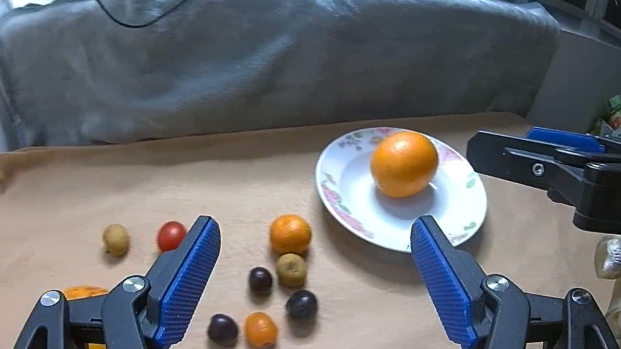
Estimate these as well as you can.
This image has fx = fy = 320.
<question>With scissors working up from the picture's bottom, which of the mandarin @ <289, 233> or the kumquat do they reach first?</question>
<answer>The kumquat</answer>
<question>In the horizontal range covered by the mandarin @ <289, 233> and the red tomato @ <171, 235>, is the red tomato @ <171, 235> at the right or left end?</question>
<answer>Left</answer>
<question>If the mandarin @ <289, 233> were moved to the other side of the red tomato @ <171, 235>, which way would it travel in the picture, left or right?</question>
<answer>Left</answer>
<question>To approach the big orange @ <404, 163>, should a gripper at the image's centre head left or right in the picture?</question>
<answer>Right</answer>
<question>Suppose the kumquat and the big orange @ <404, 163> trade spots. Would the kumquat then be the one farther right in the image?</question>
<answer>Yes</answer>
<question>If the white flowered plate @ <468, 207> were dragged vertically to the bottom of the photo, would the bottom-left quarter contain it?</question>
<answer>No</answer>
